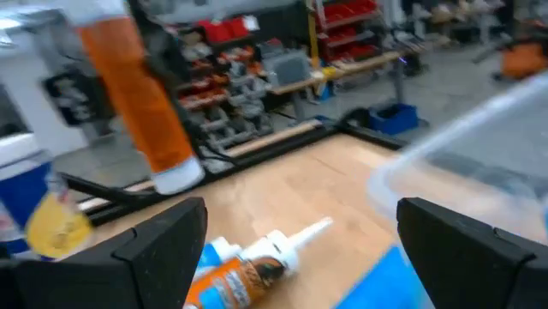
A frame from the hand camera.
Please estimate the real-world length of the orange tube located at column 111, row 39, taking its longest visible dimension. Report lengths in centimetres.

16.0 cm.

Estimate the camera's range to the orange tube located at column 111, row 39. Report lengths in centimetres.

23.0 cm.

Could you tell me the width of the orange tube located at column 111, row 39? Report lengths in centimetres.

4.3 cm.

